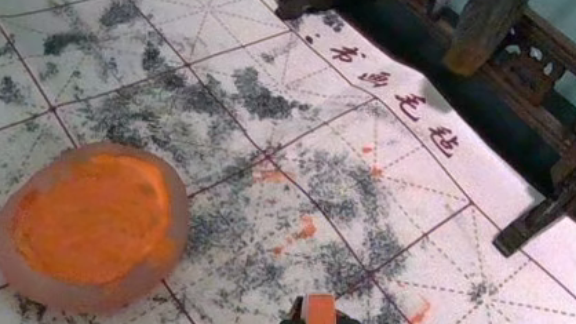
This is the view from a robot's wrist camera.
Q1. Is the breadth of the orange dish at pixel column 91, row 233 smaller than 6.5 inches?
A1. yes

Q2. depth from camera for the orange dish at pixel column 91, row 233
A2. 0.280 meters

